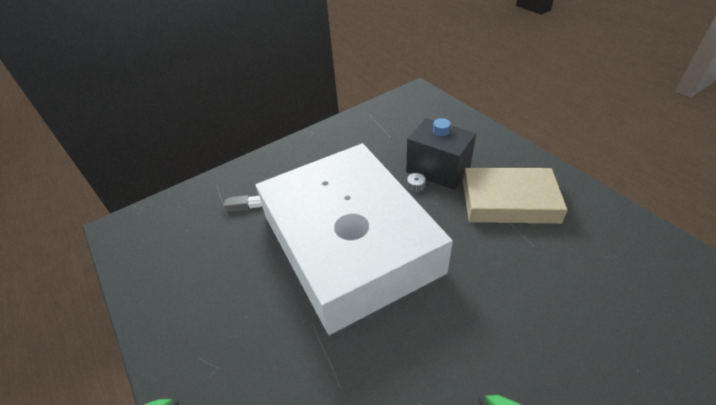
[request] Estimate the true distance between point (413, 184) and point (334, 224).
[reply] 0.131 m.
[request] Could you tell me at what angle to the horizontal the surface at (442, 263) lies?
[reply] 90 degrees.
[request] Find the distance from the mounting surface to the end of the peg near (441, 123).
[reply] 0.011 m.
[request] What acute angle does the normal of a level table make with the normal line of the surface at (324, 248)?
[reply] 0 degrees.
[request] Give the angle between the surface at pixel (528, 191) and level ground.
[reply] 0 degrees.
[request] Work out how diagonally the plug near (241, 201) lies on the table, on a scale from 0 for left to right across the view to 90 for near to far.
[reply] 6 degrees.
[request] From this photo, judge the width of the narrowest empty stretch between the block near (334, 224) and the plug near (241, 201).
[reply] 0.015 m.
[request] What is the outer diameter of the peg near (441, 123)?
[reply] 0.019 m.
